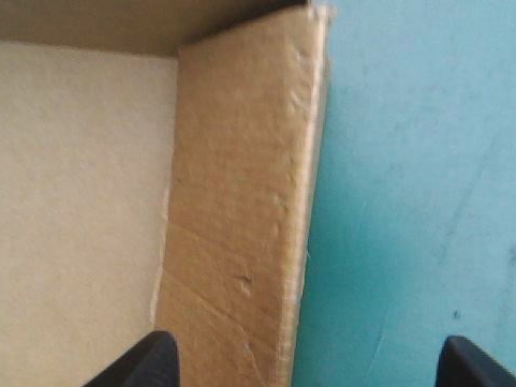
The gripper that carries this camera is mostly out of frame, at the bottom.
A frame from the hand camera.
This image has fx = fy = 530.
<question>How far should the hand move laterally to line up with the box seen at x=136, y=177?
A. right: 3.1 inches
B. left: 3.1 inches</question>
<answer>B</answer>
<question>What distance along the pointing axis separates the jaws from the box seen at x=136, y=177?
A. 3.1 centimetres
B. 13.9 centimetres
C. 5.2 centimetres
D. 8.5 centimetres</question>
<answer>B</answer>
